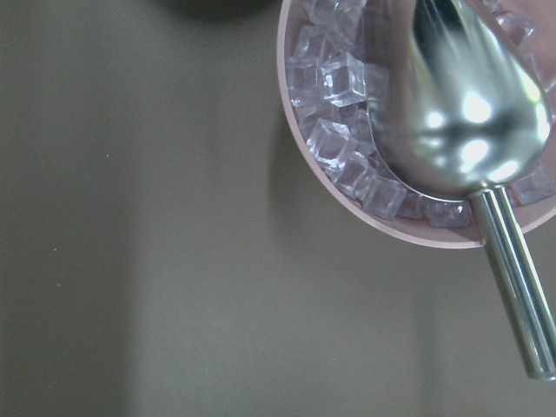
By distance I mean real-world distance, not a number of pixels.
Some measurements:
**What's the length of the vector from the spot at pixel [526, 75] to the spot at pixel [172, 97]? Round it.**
That's roughly 22 cm.

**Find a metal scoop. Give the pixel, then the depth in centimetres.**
[469, 104], 21 cm

